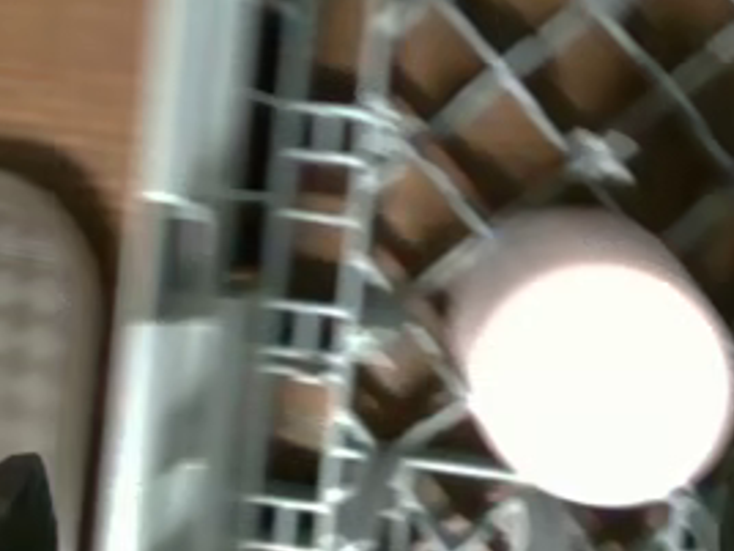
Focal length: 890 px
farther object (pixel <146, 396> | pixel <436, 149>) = pixel <436, 149>
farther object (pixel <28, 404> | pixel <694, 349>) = pixel <28, 404>
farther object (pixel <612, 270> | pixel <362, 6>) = pixel <362, 6>
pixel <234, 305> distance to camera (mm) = 269
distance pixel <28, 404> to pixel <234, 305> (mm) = 114
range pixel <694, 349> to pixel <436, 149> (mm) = 132
